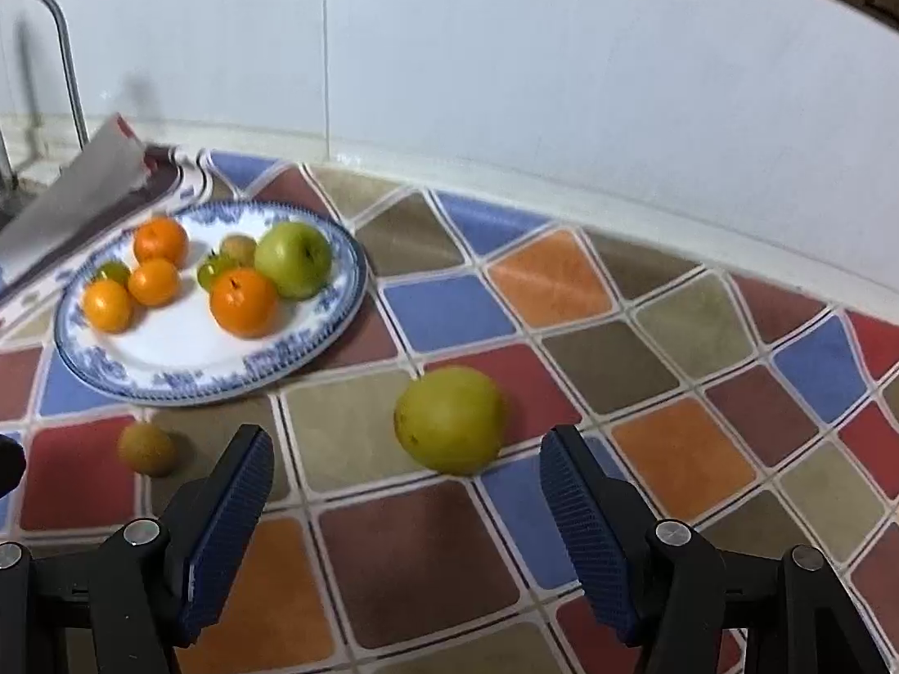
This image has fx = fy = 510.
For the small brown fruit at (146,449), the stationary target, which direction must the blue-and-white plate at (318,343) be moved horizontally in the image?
left

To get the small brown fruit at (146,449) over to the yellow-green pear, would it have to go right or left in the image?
right

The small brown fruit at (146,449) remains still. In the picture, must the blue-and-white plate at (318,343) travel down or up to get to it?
down

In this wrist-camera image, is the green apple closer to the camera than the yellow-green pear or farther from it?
farther

